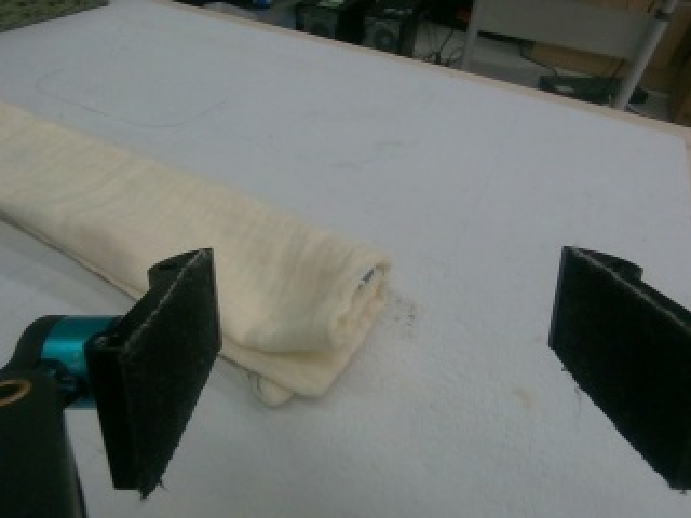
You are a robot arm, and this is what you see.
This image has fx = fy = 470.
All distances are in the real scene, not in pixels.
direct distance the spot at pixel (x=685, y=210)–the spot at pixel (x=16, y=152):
40 centimeters
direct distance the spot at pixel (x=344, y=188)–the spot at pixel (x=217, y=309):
19 centimeters
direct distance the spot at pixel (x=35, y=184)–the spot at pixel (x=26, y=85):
19 centimeters
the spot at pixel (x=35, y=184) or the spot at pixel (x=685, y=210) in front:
the spot at pixel (x=35, y=184)
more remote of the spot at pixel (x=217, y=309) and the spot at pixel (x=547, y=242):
the spot at pixel (x=547, y=242)
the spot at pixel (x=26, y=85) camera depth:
36 centimeters
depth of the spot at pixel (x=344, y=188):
28 centimeters
